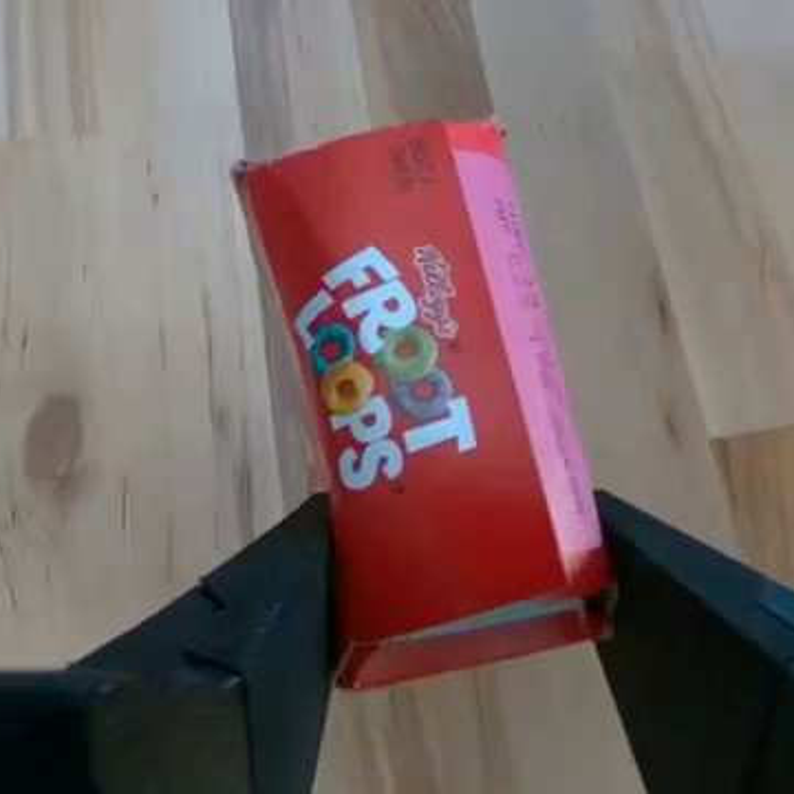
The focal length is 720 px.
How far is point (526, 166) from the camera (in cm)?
24.7
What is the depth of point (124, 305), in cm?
22.6
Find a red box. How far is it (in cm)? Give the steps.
Pixel: (380, 210)
Endpoints: (373, 133), (482, 663)
Size in pixels = sqrt((482 - 373)**2 + (663 - 133)**2) = 541 px
Actual size ~ 7.0 cm
Distance = focal length * actual size / size in pixels = 720 * 7.0 / 541 = 9.3 cm
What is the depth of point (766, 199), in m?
0.25
